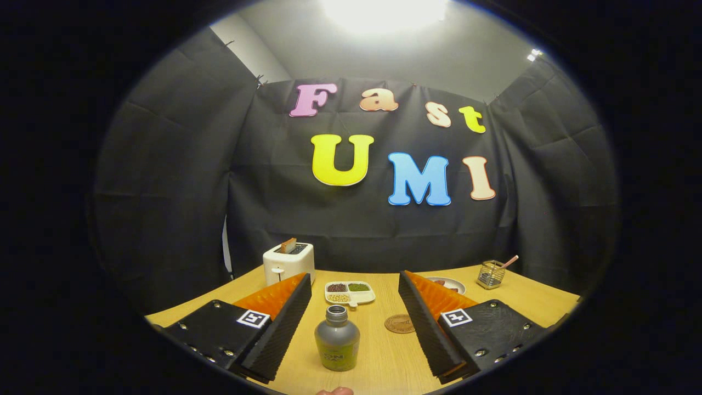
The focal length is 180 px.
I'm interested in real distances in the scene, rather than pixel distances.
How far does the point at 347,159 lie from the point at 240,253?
0.821 metres

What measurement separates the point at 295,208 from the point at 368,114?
0.710 m

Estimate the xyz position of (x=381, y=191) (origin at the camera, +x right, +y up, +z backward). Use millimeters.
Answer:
(119, 45, -826)

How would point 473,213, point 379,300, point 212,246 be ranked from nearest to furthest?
point 379,300, point 212,246, point 473,213

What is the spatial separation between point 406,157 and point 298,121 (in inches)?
25.14

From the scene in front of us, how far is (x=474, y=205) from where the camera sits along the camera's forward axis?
0.806 metres

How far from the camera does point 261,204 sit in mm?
802

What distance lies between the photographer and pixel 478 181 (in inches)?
32.48

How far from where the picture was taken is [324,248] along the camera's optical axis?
78.4 centimetres

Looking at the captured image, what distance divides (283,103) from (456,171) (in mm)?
1125

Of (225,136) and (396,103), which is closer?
(225,136)

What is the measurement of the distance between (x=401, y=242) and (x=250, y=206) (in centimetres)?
77.6

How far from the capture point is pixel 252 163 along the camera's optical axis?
0.811 m

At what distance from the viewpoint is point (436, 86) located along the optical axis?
1.067 meters

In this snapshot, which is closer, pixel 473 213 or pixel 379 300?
pixel 379 300

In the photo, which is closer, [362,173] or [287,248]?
[287,248]

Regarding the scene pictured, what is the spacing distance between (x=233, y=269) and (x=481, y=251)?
1.419 meters

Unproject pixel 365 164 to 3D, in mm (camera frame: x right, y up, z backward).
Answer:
(46, 200, -844)

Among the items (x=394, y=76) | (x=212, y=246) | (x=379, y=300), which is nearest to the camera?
(x=379, y=300)

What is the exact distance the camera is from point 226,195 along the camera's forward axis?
773 mm

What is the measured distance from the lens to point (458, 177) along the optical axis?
836mm

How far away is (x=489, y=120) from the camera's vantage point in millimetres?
906

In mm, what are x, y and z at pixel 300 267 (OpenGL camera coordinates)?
(-154, -215, -438)
